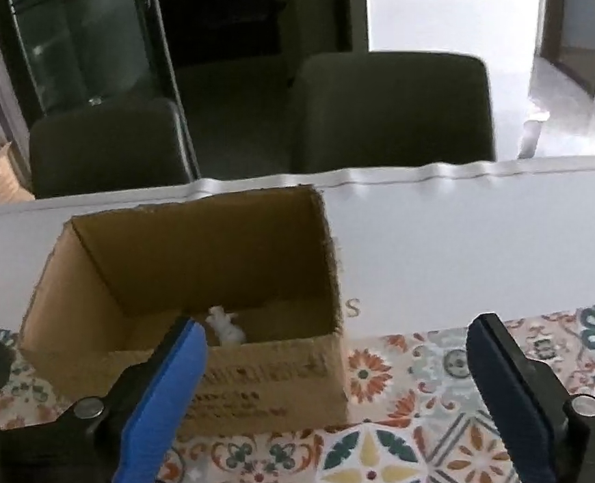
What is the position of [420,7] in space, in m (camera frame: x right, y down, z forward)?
(0.384, -0.745, 1.152)

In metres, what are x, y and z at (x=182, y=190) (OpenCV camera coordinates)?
(-0.181, -0.077, 0.640)

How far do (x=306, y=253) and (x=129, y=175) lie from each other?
0.45 m

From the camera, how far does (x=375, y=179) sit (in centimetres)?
59.9

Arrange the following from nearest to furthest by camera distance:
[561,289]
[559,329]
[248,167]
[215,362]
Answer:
[215,362], [559,329], [561,289], [248,167]

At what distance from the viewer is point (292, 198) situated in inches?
13.65

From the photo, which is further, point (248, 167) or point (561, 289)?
point (248, 167)

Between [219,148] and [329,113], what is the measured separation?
1484 millimetres

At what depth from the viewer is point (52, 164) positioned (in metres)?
0.71

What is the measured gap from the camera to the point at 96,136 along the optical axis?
2.243ft

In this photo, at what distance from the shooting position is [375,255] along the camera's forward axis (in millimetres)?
488

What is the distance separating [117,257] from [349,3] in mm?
1174

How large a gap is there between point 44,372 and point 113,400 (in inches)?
9.56

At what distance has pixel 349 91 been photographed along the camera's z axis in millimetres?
730

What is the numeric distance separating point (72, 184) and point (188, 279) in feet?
1.54

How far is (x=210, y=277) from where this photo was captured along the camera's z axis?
1.334 feet

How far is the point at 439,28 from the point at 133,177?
1078 mm

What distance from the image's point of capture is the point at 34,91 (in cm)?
148.9

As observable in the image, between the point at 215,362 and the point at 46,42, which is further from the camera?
the point at 46,42

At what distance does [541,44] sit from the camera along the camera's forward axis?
294.5 cm

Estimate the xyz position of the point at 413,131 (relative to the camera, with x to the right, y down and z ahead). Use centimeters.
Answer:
(21.1, -20.1, 73.3)

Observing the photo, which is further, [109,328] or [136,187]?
[136,187]

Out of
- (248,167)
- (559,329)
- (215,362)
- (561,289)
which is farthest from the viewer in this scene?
(248,167)
